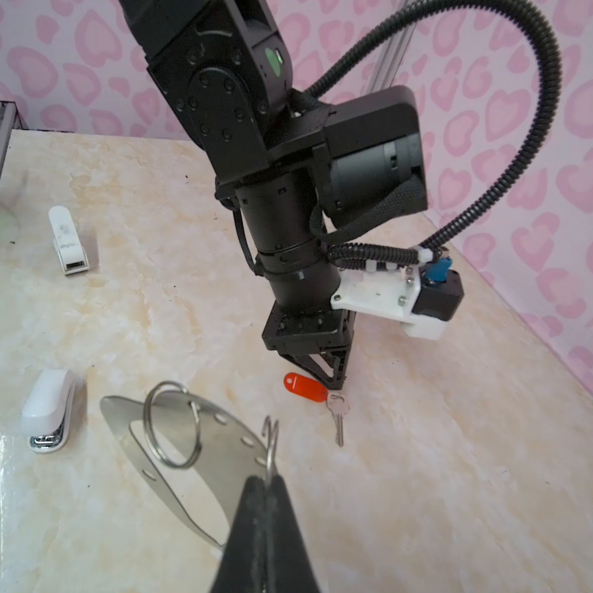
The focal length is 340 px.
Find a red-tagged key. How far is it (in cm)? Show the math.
Pixel: (303, 386)
Edge pixels: (284, 379), (327, 395)
Span in the image = sqrt((327 - 284)^2 + (395 - 379)^2) = 46 px
Physical span ≈ 4.9 cm
Distance = focal length * physical span / span in the image = 340 * 4.9 / 46 = 36.2 cm
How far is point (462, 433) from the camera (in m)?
0.368
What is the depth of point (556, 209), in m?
0.496
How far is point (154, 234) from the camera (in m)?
0.464
